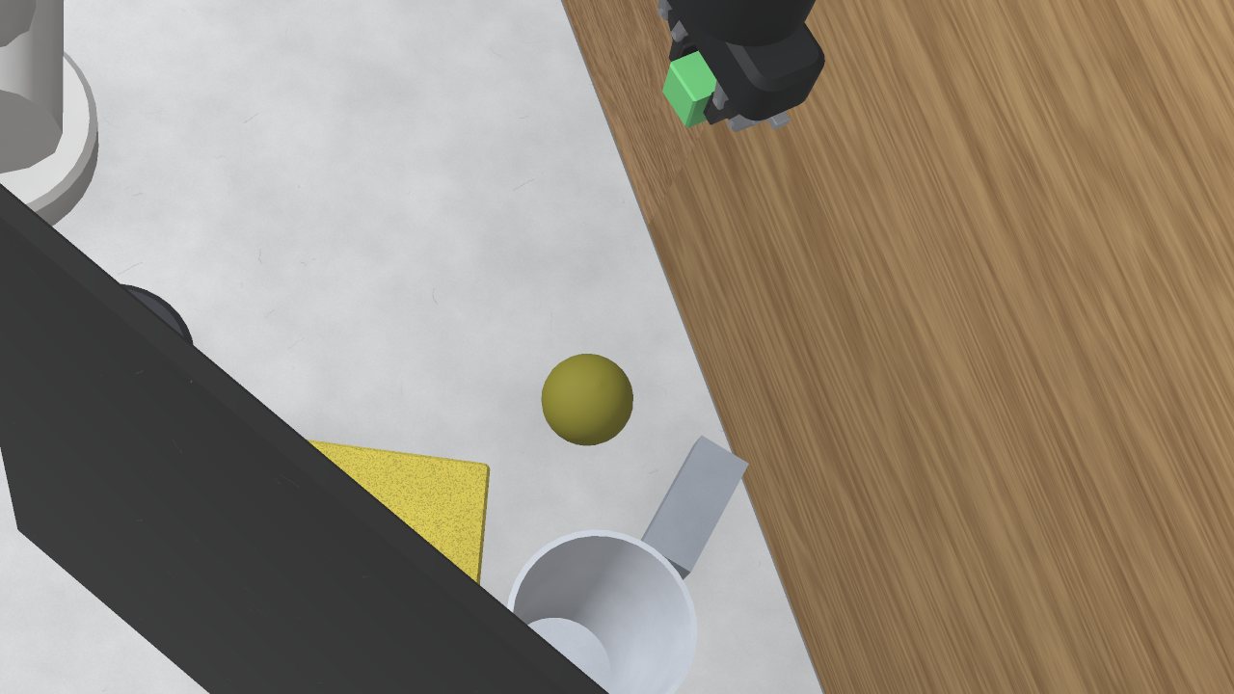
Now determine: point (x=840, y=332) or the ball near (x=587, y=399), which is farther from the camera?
point (x=840, y=332)
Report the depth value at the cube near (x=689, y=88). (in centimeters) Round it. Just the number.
97
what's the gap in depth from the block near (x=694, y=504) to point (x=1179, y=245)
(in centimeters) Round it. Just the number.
19
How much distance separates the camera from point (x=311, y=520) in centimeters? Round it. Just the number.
48
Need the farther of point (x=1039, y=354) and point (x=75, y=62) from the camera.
point (x=1039, y=354)
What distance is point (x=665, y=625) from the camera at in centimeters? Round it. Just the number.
88
